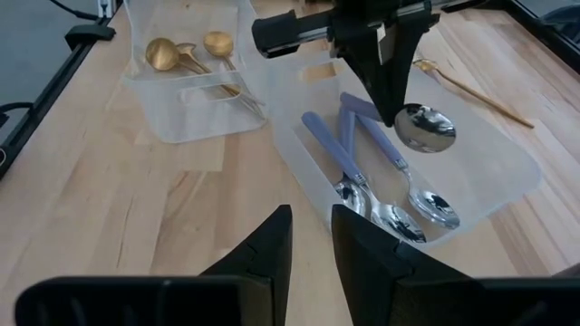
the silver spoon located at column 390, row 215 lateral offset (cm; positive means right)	+7.6
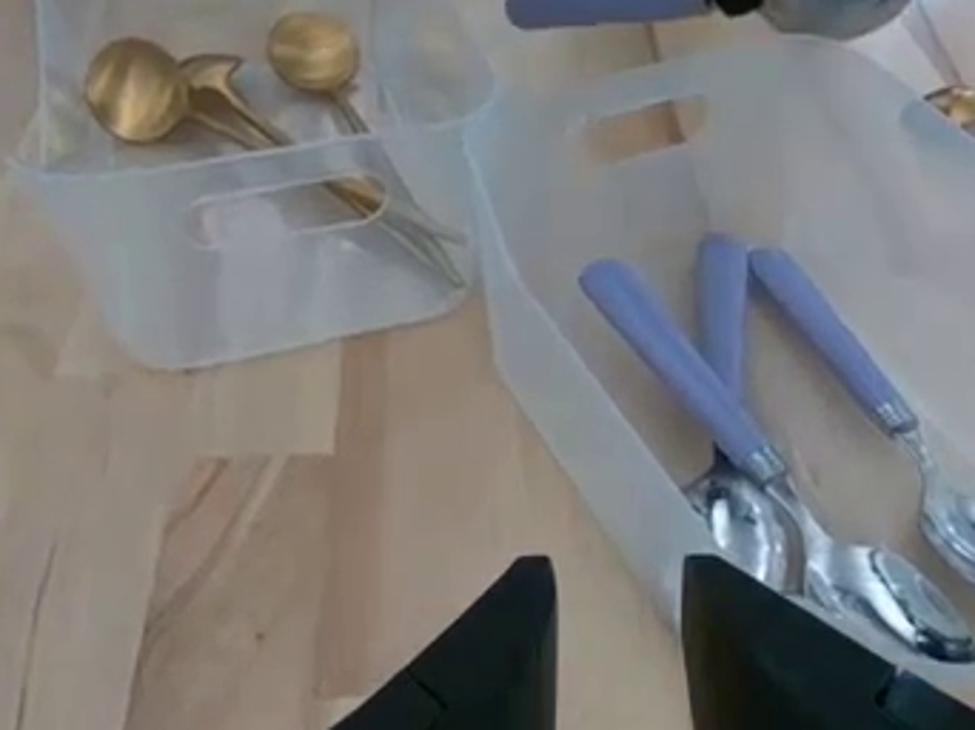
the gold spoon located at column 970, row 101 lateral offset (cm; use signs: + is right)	+19.5
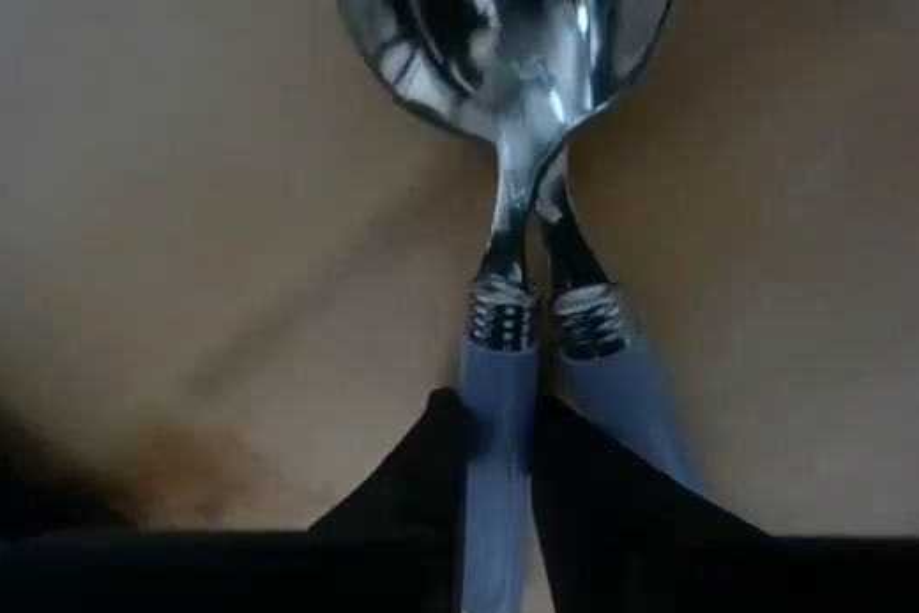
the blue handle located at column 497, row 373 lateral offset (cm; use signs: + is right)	-0.3
